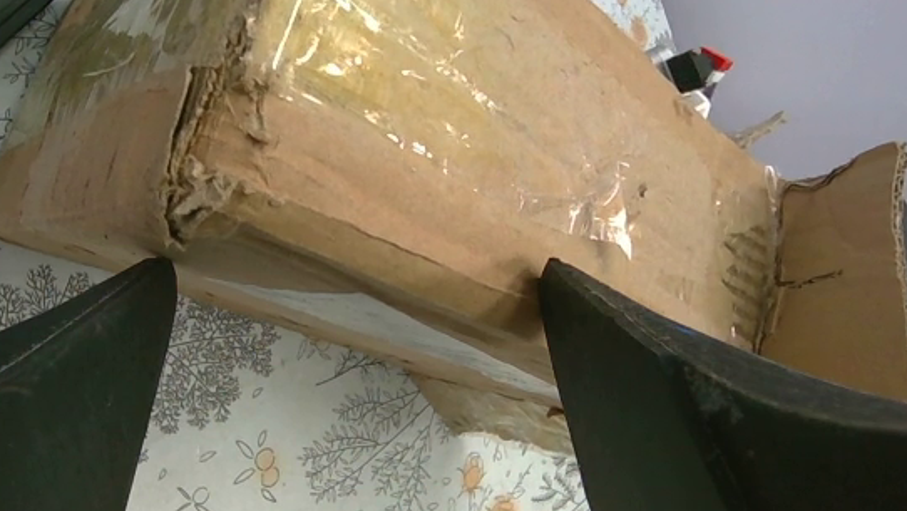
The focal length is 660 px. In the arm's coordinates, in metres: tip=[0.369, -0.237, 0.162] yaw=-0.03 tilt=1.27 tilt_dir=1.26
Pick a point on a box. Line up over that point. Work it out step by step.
Box: pixel (327, 89)
Going straight down, the gripper lands at: (357, 276)
Gap right in the picture ≈ -0.033 m
Gap up in the picture ≈ 0.025 m
Picture right, in the arm's axes = (cos(yaw), sin(yaw)) = (cos(-0.03), sin(-0.03)) = (1.000, -0.030)
Picture up, in the arm's axes = (-sin(yaw), cos(yaw)) = (0.030, 1.000)
Move = gap right · picture right + gap up · picture up = -0.033 · (1.000, -0.030) + 0.025 · (0.030, 1.000) = (-0.032, 0.026) m
Goal = tip + move = (0.369, -0.237) + (-0.032, 0.026) = (0.337, -0.211) m
Length of the move = √((-0.032)² + 0.026²) = 0.041 m
Lined up already (within 0.02 m)? 0.041 ≥ 0.02, so no
